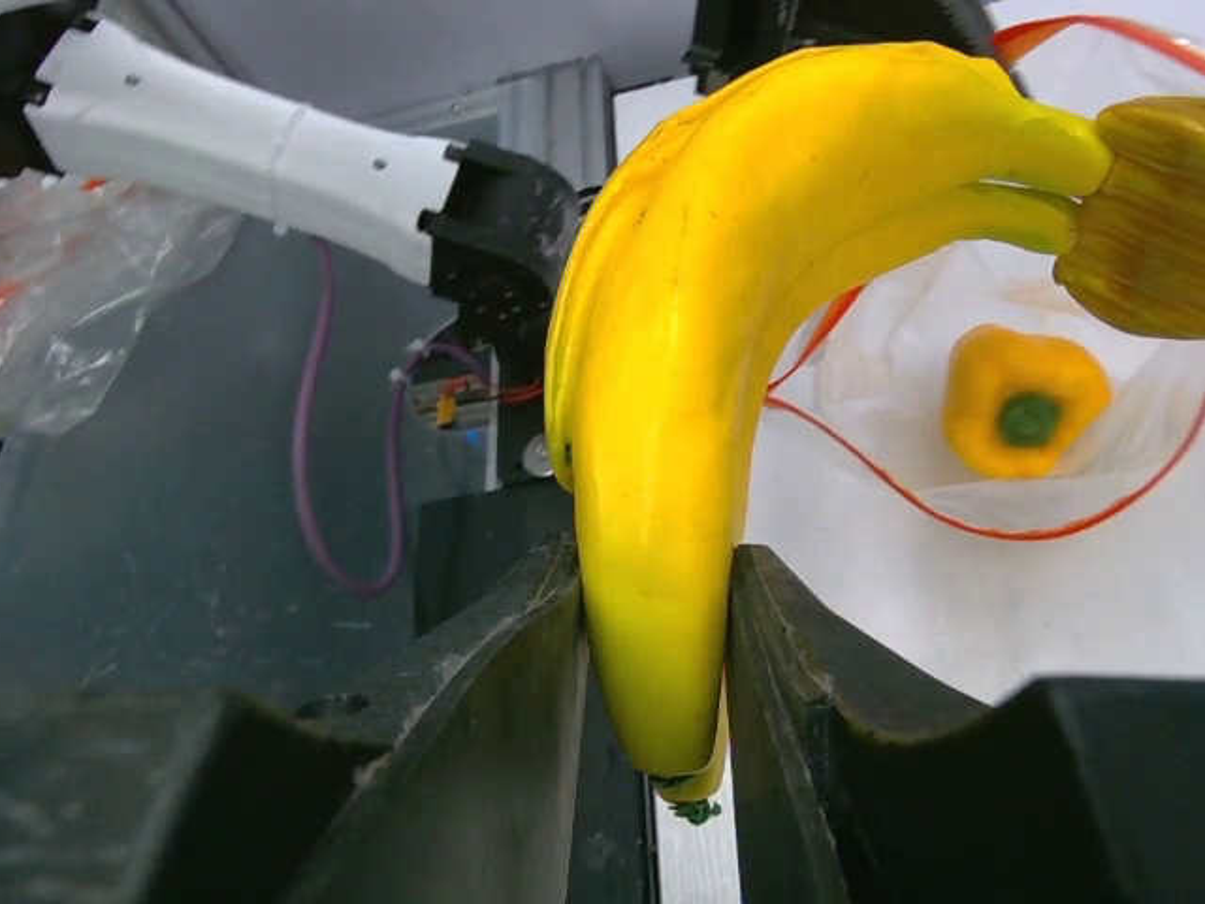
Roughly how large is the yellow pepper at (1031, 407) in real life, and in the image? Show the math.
Actual size ≈ 7.2 cm
Endpoints: (946, 393), (1096, 419)
Apparent size = √((1096 - 946)² + (419 - 393)²) = 152 px
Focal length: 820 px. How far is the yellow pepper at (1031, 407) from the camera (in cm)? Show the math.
Distance = focal length × actual size / apparent size = 820 × 7.2 / 152 = 38.8 cm
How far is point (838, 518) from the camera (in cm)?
45.5
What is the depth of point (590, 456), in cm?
12.8
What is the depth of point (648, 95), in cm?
65.8
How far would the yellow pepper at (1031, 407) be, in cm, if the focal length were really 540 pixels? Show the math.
Distance = focal length × actual size / apparent size = 540 × 7.2 / 152 = 25.6 cm
